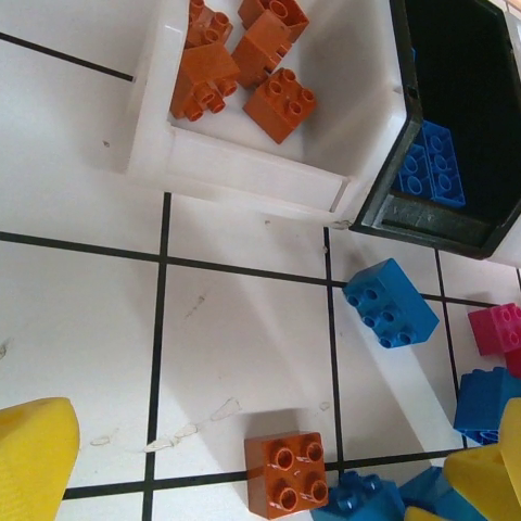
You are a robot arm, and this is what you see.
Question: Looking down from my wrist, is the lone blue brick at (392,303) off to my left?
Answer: No.

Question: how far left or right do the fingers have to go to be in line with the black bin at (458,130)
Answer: 13.1 centimeters to the right to line up with the black bin at (458,130).

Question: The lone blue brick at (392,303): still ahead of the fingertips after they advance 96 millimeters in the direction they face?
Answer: Yes.

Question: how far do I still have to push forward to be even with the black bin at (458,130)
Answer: Close to 26.5 centimeters.

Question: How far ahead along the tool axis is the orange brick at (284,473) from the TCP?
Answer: Approximately 5.9 centimeters.

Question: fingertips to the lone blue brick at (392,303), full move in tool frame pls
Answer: The fingertips will meet the lone blue brick at (392,303) after a gripper-frame move of 6.0 centimeters to the right, 5.5 centimeters down and 13.7 centimeters forward.

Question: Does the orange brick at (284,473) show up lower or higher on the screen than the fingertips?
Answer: In the 2D image, the orange brick at (284,473) appears lower than the fingertips.

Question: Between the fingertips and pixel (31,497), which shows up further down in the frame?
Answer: In the frame, pixel (31,497) appears further down.

